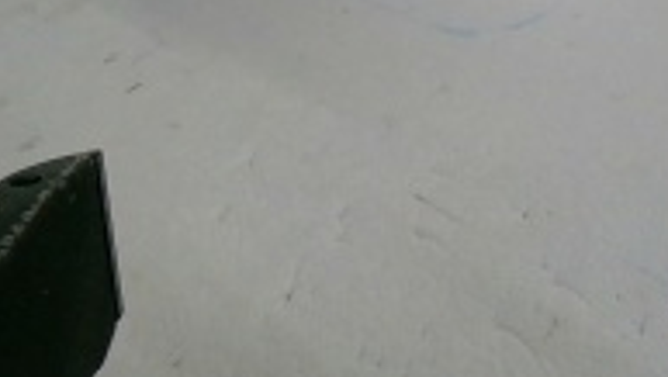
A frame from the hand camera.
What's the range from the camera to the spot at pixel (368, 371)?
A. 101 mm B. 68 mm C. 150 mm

C.

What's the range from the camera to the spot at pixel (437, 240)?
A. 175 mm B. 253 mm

A.

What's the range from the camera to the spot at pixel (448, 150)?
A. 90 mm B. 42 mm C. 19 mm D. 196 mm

D.

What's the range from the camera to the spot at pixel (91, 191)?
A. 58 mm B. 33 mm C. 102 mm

C.

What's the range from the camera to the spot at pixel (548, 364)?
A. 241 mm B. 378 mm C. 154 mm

C.

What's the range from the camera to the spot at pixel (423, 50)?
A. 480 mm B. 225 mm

B.

